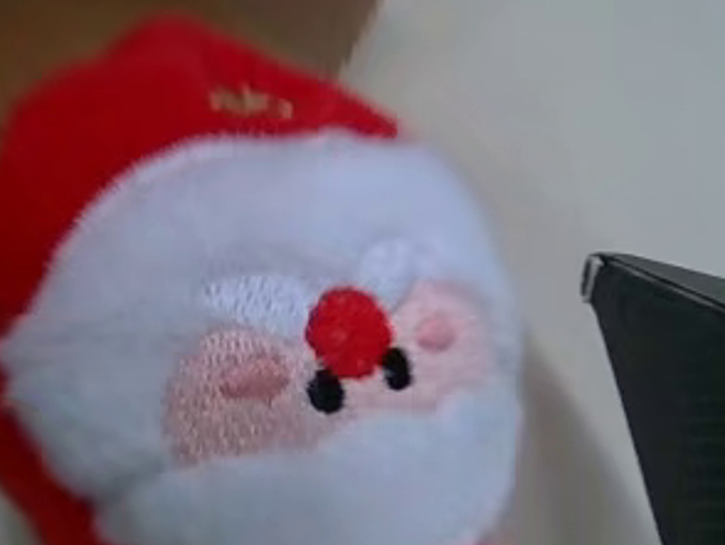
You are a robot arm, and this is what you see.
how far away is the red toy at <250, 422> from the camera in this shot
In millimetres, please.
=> 88 mm
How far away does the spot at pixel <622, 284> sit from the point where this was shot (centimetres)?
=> 10.4 cm
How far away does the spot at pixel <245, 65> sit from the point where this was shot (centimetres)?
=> 10.1 cm
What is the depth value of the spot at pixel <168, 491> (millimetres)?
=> 87 mm
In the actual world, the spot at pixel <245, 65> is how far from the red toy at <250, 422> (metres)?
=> 0.037 m
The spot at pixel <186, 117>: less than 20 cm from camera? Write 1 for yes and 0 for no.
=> 1
